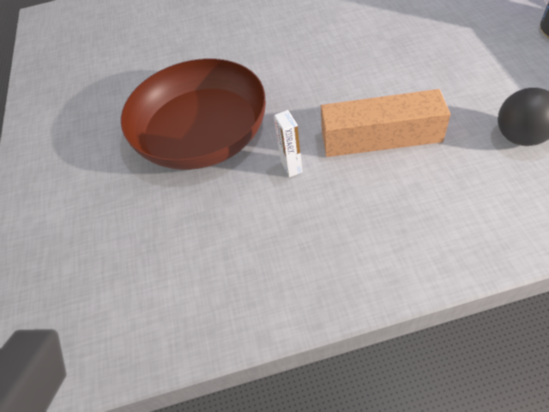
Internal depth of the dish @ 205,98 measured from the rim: 1.0 inches
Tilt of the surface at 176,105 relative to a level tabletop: 0°
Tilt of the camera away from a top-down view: 36°
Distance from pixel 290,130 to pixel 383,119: 2.9 inches
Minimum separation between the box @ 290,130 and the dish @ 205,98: 0.9 inches
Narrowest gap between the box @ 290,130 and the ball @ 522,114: 5.9 inches
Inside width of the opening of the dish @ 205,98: 4.7 inches
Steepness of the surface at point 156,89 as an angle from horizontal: 65°
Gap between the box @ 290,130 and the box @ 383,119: 0.9 inches
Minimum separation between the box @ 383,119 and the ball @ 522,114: 1.5 inches
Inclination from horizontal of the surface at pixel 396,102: 0°
